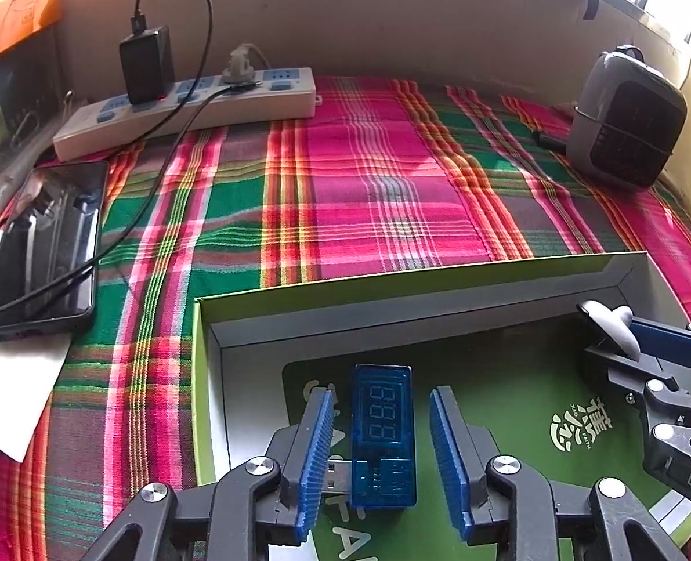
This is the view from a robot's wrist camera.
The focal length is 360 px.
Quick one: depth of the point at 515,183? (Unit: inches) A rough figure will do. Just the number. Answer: 10
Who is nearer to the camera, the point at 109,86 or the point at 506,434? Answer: point at 506,434
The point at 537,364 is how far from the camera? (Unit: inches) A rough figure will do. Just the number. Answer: 6
